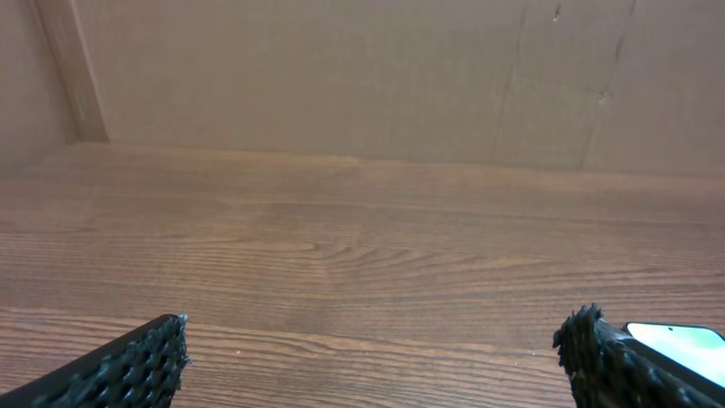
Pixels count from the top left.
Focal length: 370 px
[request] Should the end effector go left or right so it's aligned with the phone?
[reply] right
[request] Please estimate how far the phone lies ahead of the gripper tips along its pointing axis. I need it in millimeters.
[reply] 141 millimeters
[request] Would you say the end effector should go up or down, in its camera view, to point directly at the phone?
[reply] down
